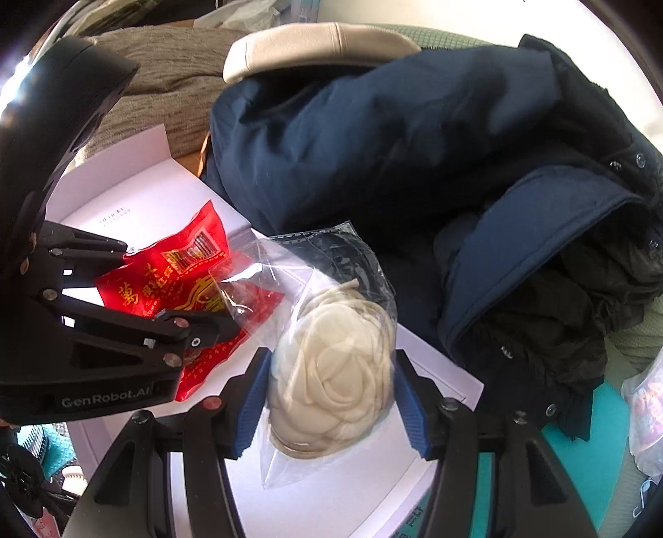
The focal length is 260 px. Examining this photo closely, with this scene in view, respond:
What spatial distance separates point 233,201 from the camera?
216 mm

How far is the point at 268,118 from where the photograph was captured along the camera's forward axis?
6.60 inches

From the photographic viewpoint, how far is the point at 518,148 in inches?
4.14

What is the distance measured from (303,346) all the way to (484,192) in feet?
0.480

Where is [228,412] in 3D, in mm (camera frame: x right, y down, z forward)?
(-33, 41, 71)

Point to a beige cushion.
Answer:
[315, 46]

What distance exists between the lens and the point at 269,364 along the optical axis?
0.103 metres

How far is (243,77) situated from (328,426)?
290 mm

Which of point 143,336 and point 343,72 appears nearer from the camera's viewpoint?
point 143,336

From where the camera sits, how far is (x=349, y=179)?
13.3 cm

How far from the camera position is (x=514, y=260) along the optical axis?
0.095 m

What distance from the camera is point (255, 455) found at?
13.8cm

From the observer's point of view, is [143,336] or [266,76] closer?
[143,336]

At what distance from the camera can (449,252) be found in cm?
15.5

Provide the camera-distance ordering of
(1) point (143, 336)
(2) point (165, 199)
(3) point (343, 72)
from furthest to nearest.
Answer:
(2) point (165, 199), (3) point (343, 72), (1) point (143, 336)

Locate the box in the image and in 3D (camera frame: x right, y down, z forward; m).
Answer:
(439, 372), at (0.070, 0.055, 0.145)

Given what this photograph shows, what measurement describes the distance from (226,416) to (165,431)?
0.023m

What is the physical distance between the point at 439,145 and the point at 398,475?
0.208 m

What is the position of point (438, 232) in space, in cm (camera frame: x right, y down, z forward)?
(8.0, -3.9, 17.2)

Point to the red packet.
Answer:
(182, 272)
